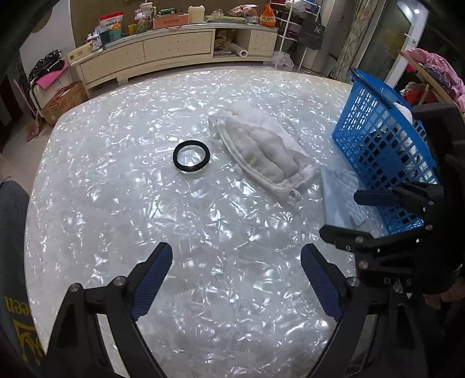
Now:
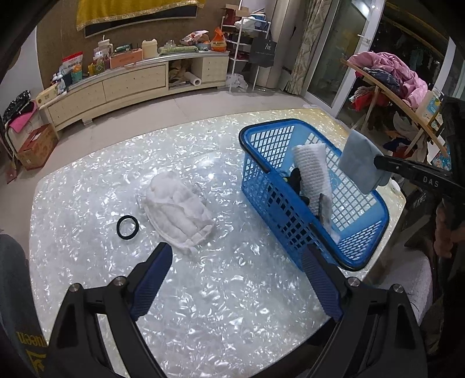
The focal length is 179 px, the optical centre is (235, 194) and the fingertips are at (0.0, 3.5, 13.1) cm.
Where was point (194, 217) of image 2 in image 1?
[296, 151]
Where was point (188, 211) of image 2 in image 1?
[286, 144]
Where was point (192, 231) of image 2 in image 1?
[292, 170]
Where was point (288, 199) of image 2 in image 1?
[412, 139]
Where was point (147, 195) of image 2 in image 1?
[229, 117]
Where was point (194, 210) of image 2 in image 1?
[292, 145]
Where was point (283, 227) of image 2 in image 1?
[390, 178]
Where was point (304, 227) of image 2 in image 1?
[421, 175]
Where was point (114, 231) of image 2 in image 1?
[167, 160]
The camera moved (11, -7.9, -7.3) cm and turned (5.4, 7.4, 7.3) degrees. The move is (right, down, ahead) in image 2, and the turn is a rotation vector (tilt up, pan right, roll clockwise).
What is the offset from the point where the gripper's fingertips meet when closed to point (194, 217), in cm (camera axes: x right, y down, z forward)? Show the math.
Same point in image 1: (296, 151)
Lens distortion: small
Without the rotation = (296, 151) rotated by (-5.4, -7.4, -7.3) degrees = (266, 164)
Disparity in x = 266 − 194 = 72 px
Pixels from centre = 266 − 235 = 31 px
Depth = (focal length × move right − pixels from centre × move ahead) / disparity = (179 × 11 − 31 × (-7.3)) / 72 = (1969 − (-226.3)) / 72 = 2195.3 / 72 = 30.5 cm
Right of the camera = (x − centre x) × depth / focal length = (194 − 235) × 30.5 / 179 = -7.0 cm
Down from the camera = (y − centre y) × depth / focal length = (217 − 194) × 30.5 / 179 = 3.9 cm
From the fingertips = (right, down, depth) − fingertips = (-7.0, 3.9, 30.5) − (0.0, 3.5, 13.1) = (-7.0, 0.4, 17.4) cm
Is that point where the fingertips would close? no
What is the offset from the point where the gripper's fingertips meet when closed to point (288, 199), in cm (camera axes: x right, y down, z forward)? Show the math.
Same point in image 1: (412, 139)
Lens distortion: too large to triangulate
Depth ≈ 21.7 cm
Right of the camera ≈ 6.7 cm
Down from the camera ≈ 0.5 cm
From the fingertips = (right, down, depth) − fingertips = (6.7, 0.5, 21.7) − (0.0, 3.5, 13.1) = (6.7, -3.0, 8.6) cm
Is that point where the fingertips would close? no
